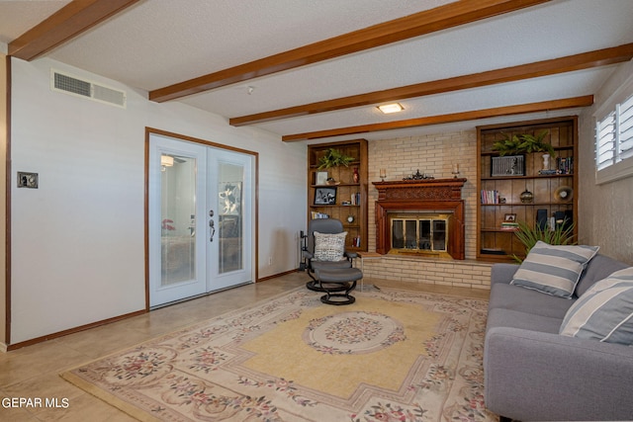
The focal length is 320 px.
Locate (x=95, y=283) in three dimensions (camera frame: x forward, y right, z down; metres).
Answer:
(3.15, -2.16, 0.71)

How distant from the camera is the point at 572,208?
182 inches

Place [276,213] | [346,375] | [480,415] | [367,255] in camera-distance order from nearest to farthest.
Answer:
[480,415]
[346,375]
[367,255]
[276,213]

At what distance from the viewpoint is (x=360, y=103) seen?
3711mm

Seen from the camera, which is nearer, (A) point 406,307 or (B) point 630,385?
(B) point 630,385

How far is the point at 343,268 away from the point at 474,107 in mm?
2665

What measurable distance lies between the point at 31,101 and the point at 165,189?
1.44 m

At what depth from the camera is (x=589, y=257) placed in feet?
8.54

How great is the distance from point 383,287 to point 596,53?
3.48 meters

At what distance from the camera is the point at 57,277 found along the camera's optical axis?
2883 millimetres

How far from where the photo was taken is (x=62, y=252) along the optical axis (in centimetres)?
291

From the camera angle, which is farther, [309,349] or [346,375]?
[309,349]

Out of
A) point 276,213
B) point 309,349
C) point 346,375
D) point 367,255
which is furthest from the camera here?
point 276,213

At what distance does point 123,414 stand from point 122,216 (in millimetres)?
2132

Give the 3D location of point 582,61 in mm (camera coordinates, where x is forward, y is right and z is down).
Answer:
(2715, 2237, -1258)

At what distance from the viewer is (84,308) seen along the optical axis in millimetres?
3070

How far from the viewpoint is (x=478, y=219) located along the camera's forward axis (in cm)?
507

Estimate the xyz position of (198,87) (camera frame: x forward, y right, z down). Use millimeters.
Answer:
(3229, -1184, -1238)

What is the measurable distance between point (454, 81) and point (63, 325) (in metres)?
4.33

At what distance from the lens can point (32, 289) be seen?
2730 millimetres

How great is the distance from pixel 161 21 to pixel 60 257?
2.22 meters

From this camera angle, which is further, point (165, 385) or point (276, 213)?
point (276, 213)

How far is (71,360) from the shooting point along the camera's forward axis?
8.00 feet
